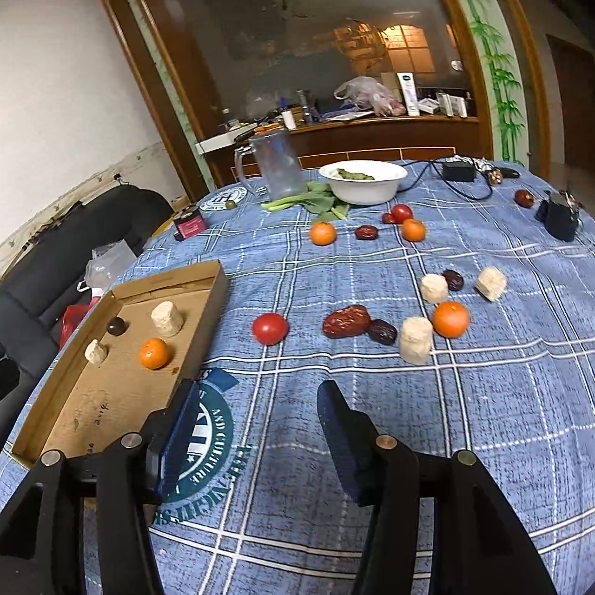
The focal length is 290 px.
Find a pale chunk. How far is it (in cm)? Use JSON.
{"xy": [416, 340], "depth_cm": 18.7}
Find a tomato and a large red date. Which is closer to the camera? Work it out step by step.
Tomato: at (270, 327), depth ≈ 26.0 cm
Large red date: at (347, 321), depth ≈ 23.6 cm
Depths: 23.6 < 26.0
Closer: large red date
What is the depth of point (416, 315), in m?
0.23
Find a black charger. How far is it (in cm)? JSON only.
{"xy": [458, 171], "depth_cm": 40.2}
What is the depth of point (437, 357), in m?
0.20
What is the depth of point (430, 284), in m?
0.24
